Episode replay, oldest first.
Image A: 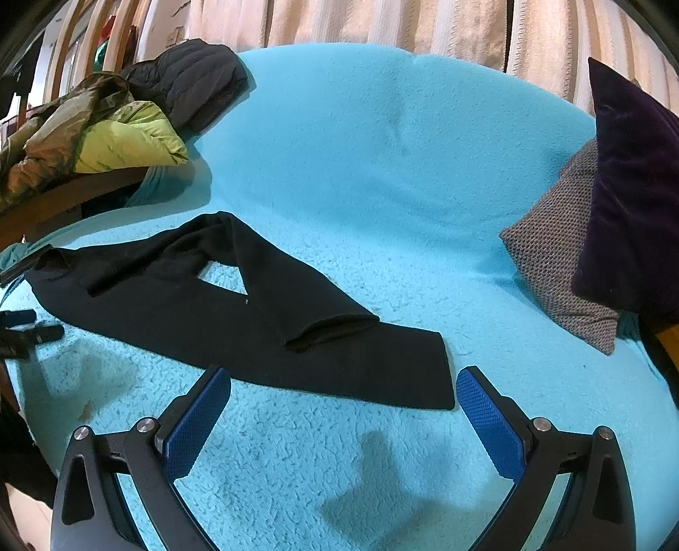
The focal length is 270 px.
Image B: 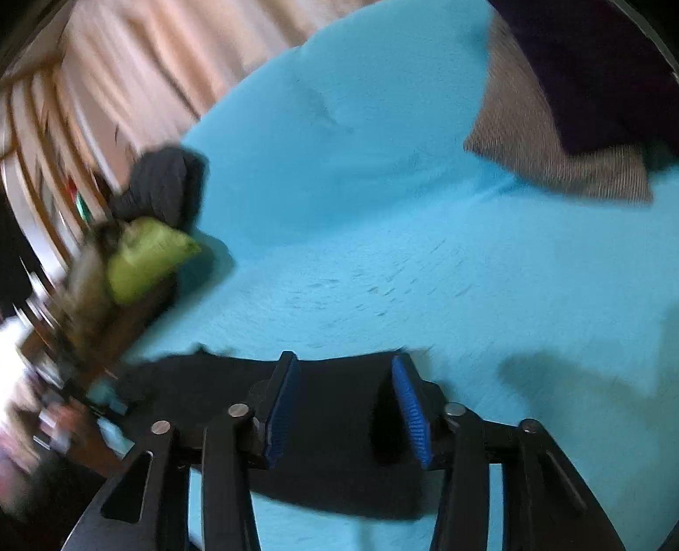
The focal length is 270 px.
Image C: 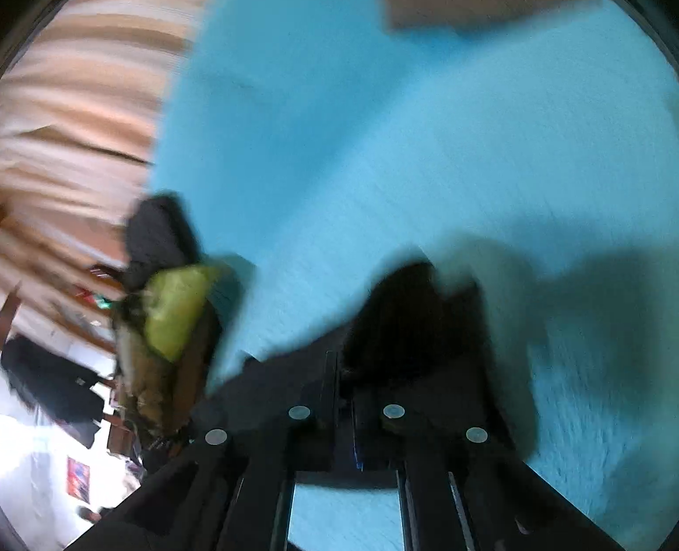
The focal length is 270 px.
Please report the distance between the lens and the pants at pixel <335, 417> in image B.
21.6 centimetres

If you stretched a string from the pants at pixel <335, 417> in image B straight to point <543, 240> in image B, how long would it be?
32.0 centimetres

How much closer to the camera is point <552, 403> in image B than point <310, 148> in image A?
44.6 centimetres

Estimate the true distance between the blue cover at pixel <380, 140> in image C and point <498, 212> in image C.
29.5 centimetres

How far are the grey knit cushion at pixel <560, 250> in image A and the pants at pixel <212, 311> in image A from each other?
55.5 centimetres

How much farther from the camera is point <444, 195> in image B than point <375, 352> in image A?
28.0 centimetres

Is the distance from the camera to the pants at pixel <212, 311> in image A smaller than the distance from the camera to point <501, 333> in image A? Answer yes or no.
yes

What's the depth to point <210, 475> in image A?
13.4 centimetres

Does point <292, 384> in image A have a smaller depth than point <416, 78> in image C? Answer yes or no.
yes

